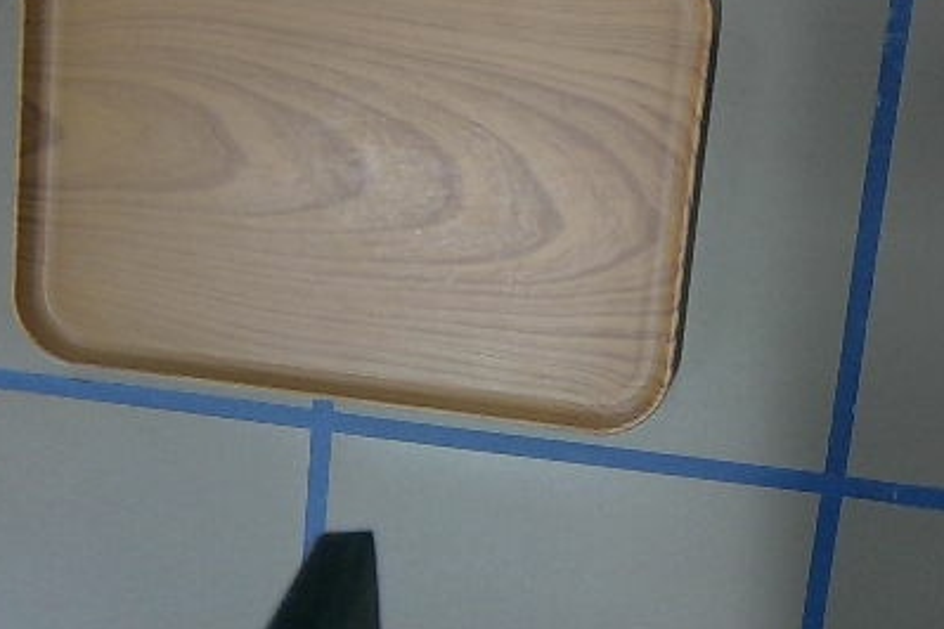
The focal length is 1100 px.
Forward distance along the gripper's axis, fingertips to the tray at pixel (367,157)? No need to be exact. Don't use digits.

thirty-five centimetres

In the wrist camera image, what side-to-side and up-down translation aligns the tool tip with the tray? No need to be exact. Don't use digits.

thirteen centimetres to the left, then two centimetres up

